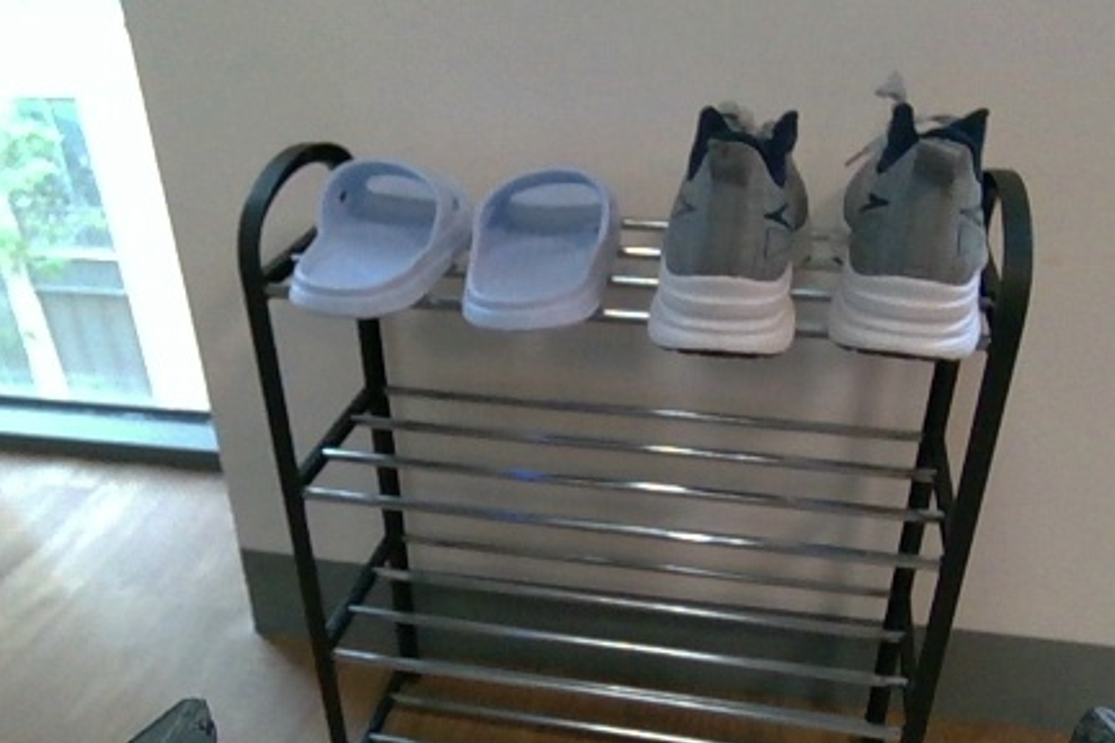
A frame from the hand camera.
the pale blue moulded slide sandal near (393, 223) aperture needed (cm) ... 10
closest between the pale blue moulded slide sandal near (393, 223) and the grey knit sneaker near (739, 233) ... grey knit sneaker
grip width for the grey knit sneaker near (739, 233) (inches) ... 3
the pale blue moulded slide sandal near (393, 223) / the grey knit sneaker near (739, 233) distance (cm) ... 26
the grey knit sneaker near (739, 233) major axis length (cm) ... 13
